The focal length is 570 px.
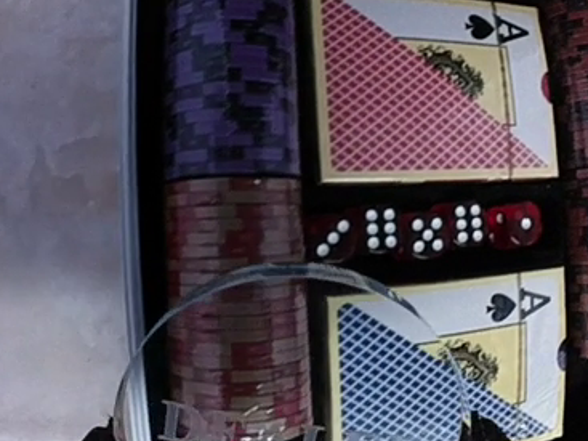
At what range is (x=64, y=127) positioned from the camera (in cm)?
17.3

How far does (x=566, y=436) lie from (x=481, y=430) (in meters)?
0.135

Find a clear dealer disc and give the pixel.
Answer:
(290, 404)

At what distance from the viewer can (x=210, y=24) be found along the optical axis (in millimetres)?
143

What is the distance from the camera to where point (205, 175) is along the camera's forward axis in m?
0.142

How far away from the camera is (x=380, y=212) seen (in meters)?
0.176

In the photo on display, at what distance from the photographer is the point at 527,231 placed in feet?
0.620

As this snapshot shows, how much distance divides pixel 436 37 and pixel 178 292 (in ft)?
0.379

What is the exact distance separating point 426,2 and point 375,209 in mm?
72

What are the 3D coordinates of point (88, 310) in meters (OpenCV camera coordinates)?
(-0.066, 0.030, 0.173)

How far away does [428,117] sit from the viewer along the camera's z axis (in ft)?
0.575

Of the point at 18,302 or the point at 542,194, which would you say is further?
the point at 542,194

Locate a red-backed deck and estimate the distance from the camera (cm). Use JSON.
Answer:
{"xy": [430, 84], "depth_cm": 17.6}

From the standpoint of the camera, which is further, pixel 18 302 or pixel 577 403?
pixel 577 403

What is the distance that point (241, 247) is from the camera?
0.466ft

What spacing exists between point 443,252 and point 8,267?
141 millimetres

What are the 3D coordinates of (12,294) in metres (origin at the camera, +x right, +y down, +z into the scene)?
(-0.091, 0.025, 0.167)

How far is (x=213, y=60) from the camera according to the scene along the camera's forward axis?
5.62 inches

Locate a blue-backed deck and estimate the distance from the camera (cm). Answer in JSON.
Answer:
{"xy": [515, 342], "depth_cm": 18.0}
